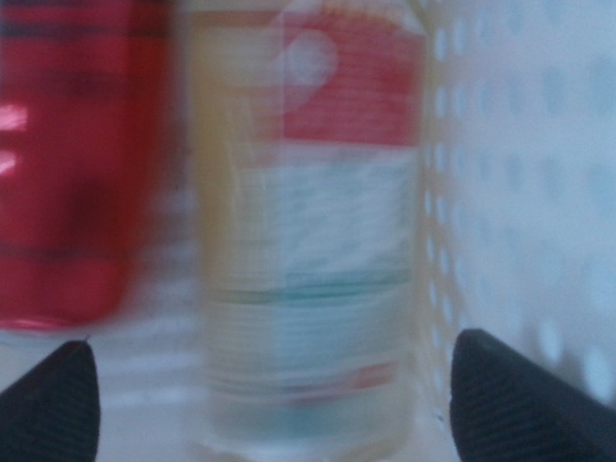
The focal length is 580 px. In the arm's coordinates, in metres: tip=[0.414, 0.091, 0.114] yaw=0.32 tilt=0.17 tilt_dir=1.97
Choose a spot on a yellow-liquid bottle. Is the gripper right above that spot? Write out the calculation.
Yellow-liquid bottle: pixel (312, 220)
Where the gripper would land: (269, 281)
Gap right in the picture ≈ 0.014 m
Gap up in the picture ≈ 0.021 m
Picture right, in the arm's axes = (cos(yaw), sin(yaw)) = (cos(0.32), sin(0.32)) = (0.949, 0.315)
Picture up, in the arm's axes = (-sin(yaw), cos(yaw)) = (-0.315, 0.949)
Move = gap right · picture right + gap up · picture up = 0.014 · (0.949, 0.315) + 0.021 · (-0.315, 0.949) = (0.007, 0.024) m
Goal = tip + move = (0.414, 0.091) + (0.007, 0.024) = (0.421, 0.115) m
Distance to move = √(0.007² + 0.024²) = 0.025 m
Lined up (within 0.02 m)? 0.025 ≥ 0.02, so no
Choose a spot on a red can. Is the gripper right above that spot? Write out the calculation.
Red can: pixel (54, 167)
Where the gripper would land: (269, 281)
Gap right in the picture ≈ -0.068 m
Gap up in the picture ≈ 0.040 m
Picture right, in the arm's axes = (cos(yaw), sin(yaw)) = (cos(0.32), sin(0.32)) = (0.949, 0.315)
Picture up, in the arm's axes = (-sin(yaw), cos(yaw)) = (-0.315, 0.949)
Move = gap right · picture right + gap up · picture up = -0.068 · (0.949, 0.315) + 0.040 · (-0.315, 0.949) = (-0.077, 0.017) m
Goal = tip + move = (0.414, 0.091) + (-0.077, 0.017) = (0.337, 0.108) m
Distance to move = √((-0.077)² + 0.017²) = 0.079 m
Lined up (within 0.02 m)? 0.079 ≥ 0.02, so no
